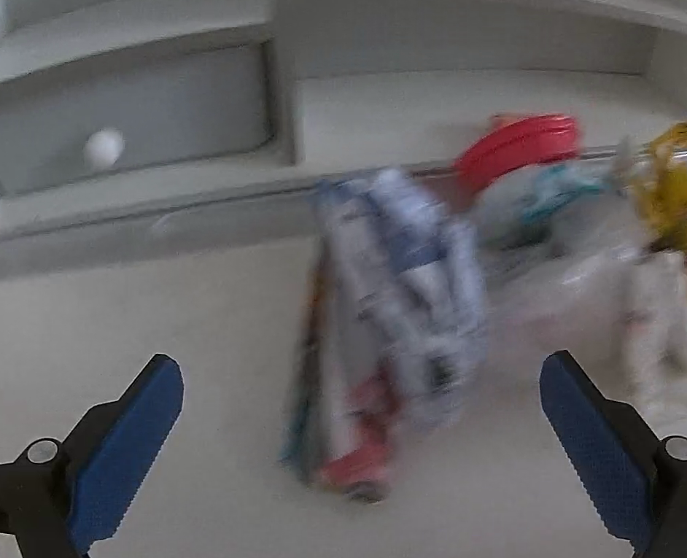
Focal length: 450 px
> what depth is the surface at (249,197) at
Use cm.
27.9 centimeters
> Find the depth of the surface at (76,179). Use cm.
28.6 centimeters
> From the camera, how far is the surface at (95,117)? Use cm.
25.3 centimeters
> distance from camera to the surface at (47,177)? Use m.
0.278 meters
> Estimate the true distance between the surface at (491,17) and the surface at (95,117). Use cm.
37.7 centimeters
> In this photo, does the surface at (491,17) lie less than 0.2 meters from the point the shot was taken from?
no
